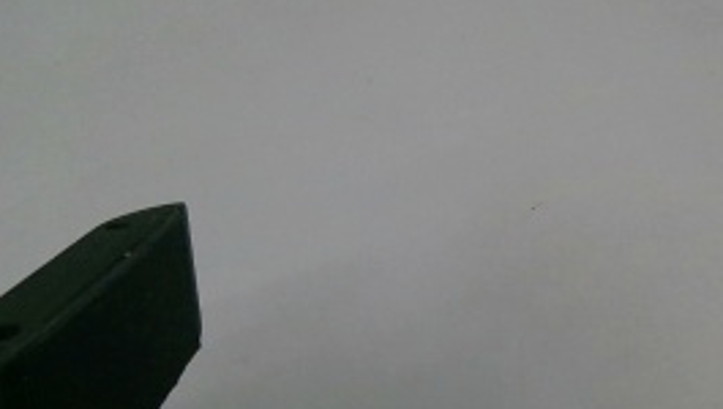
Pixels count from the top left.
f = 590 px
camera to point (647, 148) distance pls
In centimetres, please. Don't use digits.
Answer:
twenty centimetres
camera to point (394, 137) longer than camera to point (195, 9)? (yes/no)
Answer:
no
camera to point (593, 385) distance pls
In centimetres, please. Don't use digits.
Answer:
fourteen centimetres
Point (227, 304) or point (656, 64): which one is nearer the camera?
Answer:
point (227, 304)
